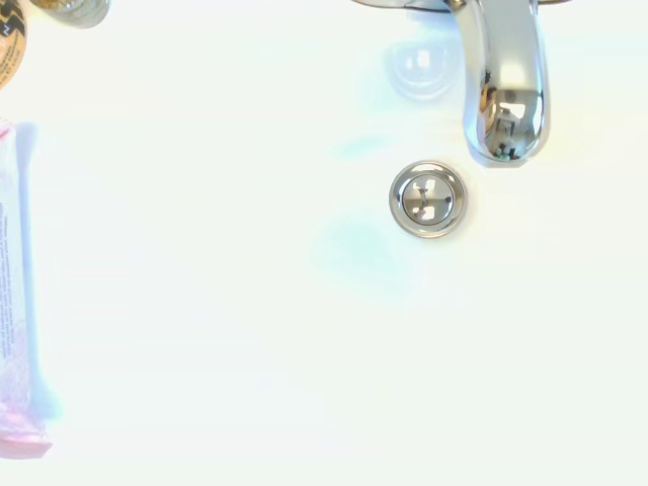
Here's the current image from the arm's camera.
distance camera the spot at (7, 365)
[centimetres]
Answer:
Roughly 46.5 centimetres.
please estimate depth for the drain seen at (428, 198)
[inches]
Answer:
Roughly 18.2 inches.
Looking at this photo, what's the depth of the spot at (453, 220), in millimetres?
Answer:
Roughly 460 millimetres.
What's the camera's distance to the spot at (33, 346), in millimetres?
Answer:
Roughly 471 millimetres.
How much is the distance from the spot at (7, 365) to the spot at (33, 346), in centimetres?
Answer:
Roughly 2.2 centimetres.
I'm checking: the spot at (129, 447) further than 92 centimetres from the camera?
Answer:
No.
